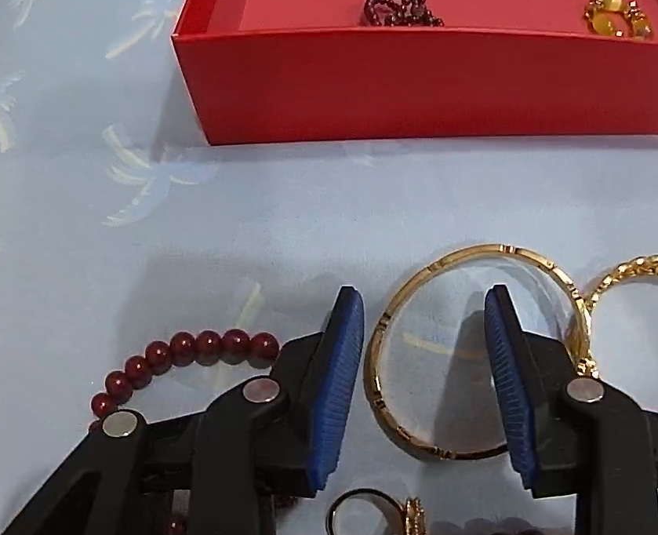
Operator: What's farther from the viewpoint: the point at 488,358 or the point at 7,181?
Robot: the point at 7,181
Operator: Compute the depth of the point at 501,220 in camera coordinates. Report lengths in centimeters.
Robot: 13.9 cm
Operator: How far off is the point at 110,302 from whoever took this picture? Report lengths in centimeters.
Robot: 13.5 cm
